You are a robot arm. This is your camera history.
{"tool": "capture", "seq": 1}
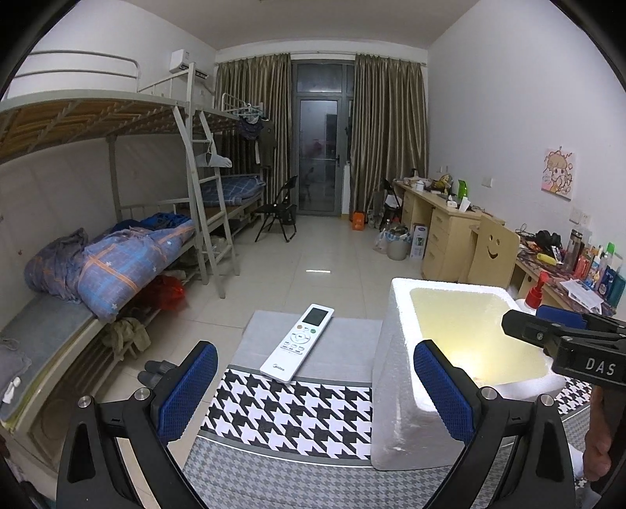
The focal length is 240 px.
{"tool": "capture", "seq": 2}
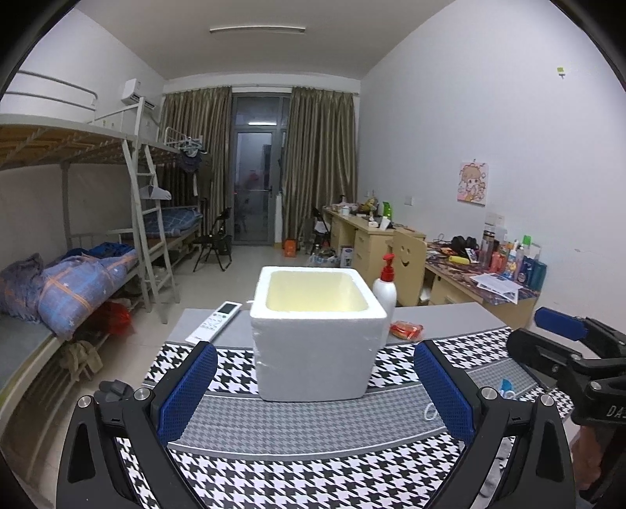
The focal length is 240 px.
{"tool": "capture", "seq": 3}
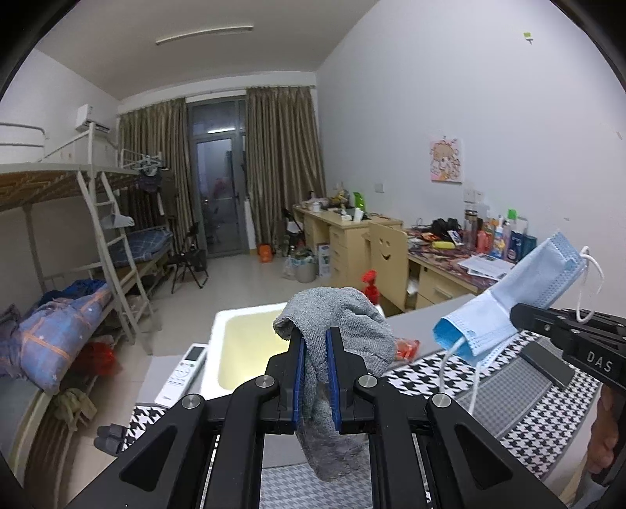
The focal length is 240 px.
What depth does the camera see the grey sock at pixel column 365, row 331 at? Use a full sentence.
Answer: Along the camera's viewing axis, the grey sock at pixel column 365, row 331 is 0.4 ft out.
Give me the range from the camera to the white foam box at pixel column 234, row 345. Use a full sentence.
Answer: From where the picture was taken, the white foam box at pixel column 234, row 345 is about 1.0 ft away.
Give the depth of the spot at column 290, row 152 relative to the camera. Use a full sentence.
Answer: The camera sees the spot at column 290, row 152 at a depth of 11.2 ft.
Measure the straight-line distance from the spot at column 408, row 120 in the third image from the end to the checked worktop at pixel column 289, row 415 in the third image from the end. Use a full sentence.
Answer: The estimated distance from the checked worktop at pixel column 289, row 415 in the third image from the end to the spot at column 408, row 120 in the third image from the end is 12.7 ft.
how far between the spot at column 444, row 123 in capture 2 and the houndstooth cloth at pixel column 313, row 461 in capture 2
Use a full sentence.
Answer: Measured in 3D, the distance from the spot at column 444, row 123 in capture 2 to the houndstooth cloth at pixel column 313, row 461 in capture 2 is 7.4 ft.
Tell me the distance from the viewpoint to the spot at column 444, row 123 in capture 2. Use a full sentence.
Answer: The image puts the spot at column 444, row 123 in capture 2 at a depth of 5.0 ft.
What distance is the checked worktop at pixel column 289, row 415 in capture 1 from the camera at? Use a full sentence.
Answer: The depth of the checked worktop at pixel column 289, row 415 in capture 1 is 0.9 ft.
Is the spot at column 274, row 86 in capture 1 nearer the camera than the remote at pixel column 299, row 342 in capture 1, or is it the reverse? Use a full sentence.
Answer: When the spot at column 274, row 86 in capture 1 and the remote at pixel column 299, row 342 in capture 1 are compared by distance to the camera, the closer is the remote at pixel column 299, row 342 in capture 1.
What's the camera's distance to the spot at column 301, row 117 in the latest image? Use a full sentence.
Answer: The spot at column 301, row 117 in the latest image lies at roughly 10.7 ft from the camera.
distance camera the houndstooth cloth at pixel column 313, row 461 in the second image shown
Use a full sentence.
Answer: Looking through the camera, the houndstooth cloth at pixel column 313, row 461 in the second image shown is about 0.8 ft away.
